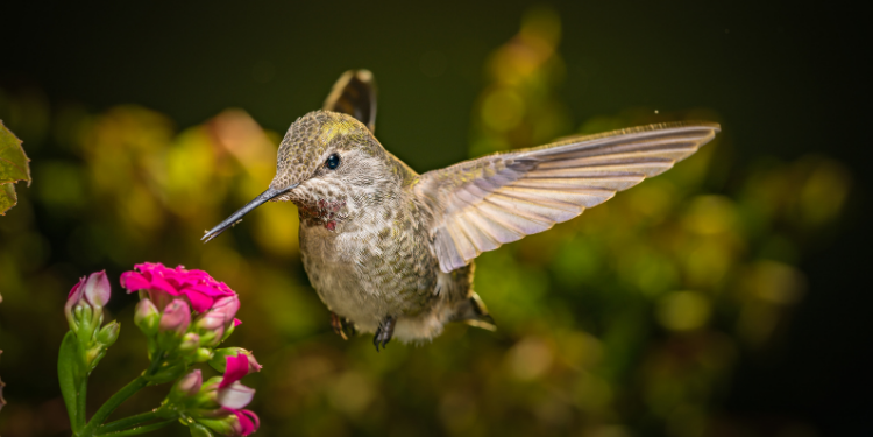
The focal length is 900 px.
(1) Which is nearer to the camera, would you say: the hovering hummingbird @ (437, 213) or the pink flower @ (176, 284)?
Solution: Pretty sure it's the pink flower.
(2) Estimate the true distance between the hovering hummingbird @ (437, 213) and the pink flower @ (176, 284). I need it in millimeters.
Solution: I get 55 millimeters.
